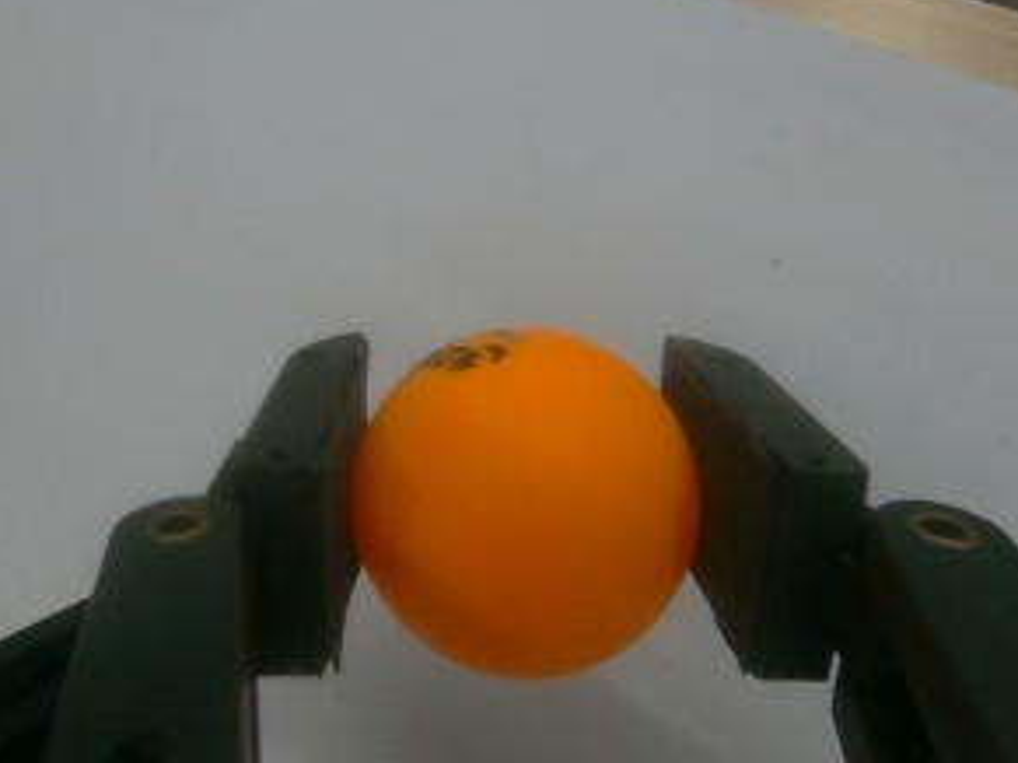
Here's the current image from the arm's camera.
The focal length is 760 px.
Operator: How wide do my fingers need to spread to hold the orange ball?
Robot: The orange ball: about 1.3 inches.
